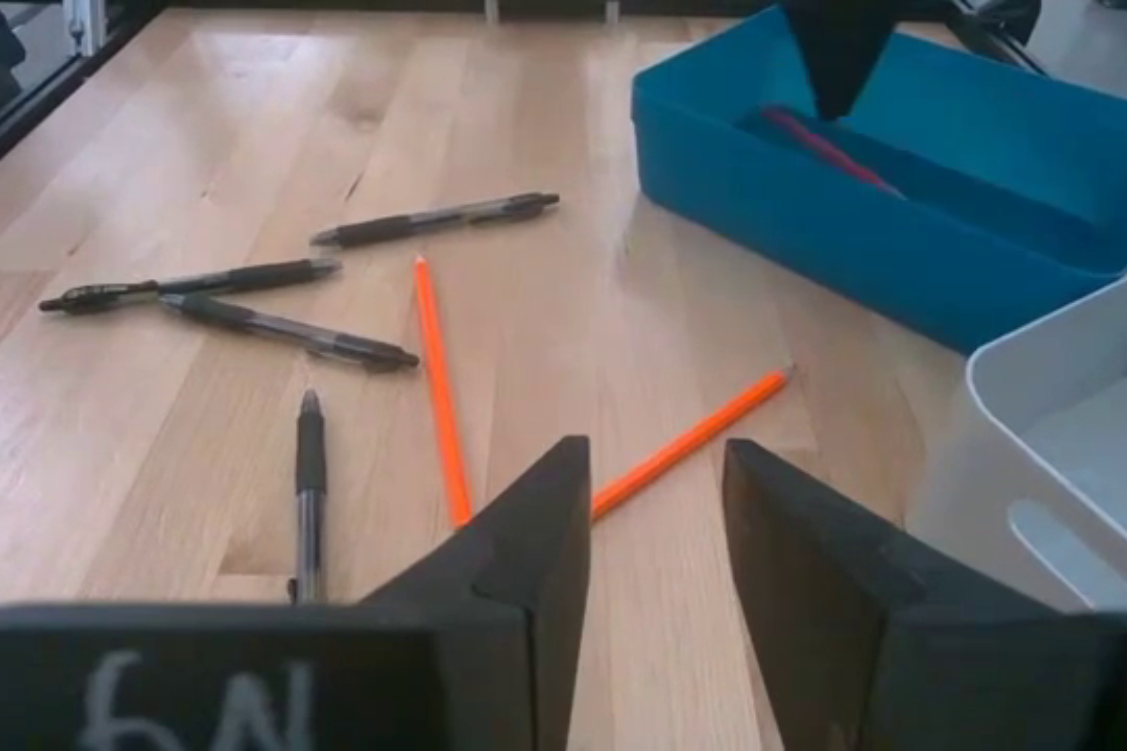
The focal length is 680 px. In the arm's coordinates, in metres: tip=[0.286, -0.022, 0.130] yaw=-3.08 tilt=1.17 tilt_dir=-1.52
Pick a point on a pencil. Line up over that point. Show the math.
Pencil: at (698, 437)
Spot straight below the gripper: below the picture
Offset right in the picture ~ 0.039 m
Offset up in the picture ~ 0.125 m
Picture right, in the arm's axes = (cos(yaw), sin(yaw)) = (cos(-3.08), sin(-3.08)) = (-0.998, -0.062)
Picture up, in the arm's axes = (-sin(yaw), cos(yaw)) = (0.062, -0.998)
Move = offset right * picture right + offset up * picture up = 0.039 * (-0.998, -0.062) + 0.125 * (0.062, -0.998) = (-0.031, -0.127) m
Target = tip + move = (0.286, -0.022) + (-0.031, -0.127) = (0.255, -0.149) m
Length of the move = sqrt((-0.031)**2 + (-0.127)**2) = 0.131 m
Already lined up (within 0.02 m)? 0.131 >= 0.02, so no
